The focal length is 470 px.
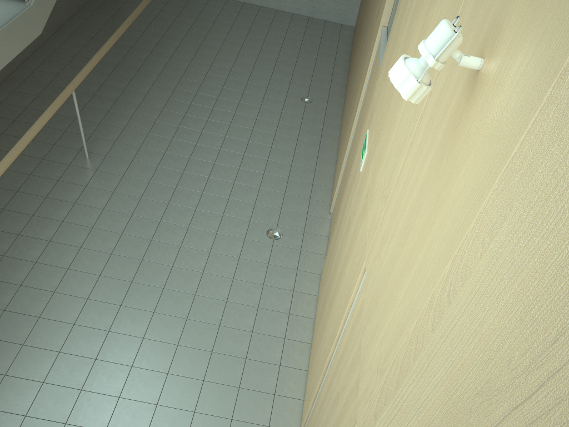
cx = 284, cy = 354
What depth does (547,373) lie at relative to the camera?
2.15 ft

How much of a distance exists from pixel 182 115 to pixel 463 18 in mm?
5978

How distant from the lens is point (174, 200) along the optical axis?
555 centimetres

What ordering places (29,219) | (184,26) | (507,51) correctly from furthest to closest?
(184,26)
(29,219)
(507,51)

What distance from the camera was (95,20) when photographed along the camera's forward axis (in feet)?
25.8

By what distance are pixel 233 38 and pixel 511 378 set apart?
9.41 meters

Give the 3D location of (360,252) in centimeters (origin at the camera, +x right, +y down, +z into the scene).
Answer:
(42, -57, 263)

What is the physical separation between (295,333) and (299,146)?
3.30 meters

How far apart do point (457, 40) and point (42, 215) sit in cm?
505

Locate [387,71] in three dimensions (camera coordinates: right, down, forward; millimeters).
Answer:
(657, -1806, 3009)

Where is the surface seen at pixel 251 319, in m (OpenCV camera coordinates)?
(-0.32, -0.35, 4.69)

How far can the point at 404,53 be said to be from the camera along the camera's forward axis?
2.48 metres

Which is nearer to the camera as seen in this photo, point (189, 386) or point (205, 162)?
point (189, 386)

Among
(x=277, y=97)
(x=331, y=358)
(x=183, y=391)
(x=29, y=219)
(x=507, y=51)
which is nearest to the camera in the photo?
(x=507, y=51)

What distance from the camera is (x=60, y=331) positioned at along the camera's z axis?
14.1 feet

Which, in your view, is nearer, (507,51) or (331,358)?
(507,51)

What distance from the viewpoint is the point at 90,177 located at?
18.3 feet

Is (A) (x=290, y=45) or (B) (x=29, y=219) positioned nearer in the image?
(B) (x=29, y=219)

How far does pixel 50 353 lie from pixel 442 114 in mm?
3763

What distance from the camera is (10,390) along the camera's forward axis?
3895mm

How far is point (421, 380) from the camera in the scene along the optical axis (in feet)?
3.86

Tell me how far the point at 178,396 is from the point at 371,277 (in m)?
2.45

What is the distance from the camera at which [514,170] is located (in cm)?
89
